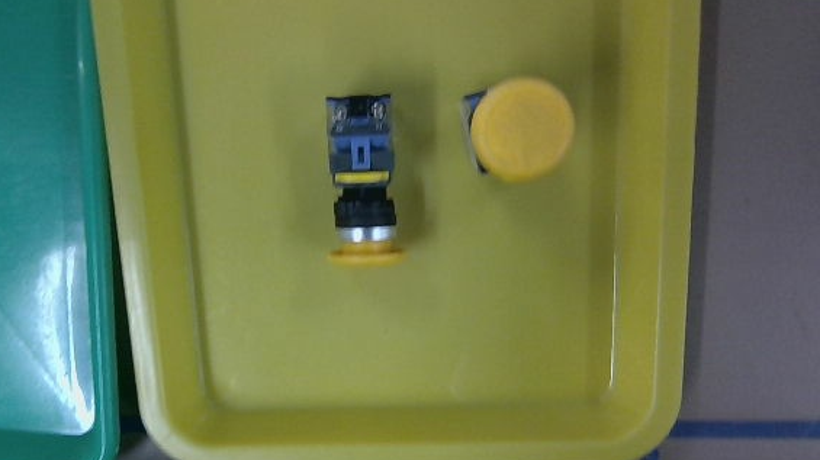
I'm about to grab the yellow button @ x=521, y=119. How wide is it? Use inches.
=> Just about 1.5 inches.
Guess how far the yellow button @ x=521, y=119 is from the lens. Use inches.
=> Its depth is about 10.1 inches.
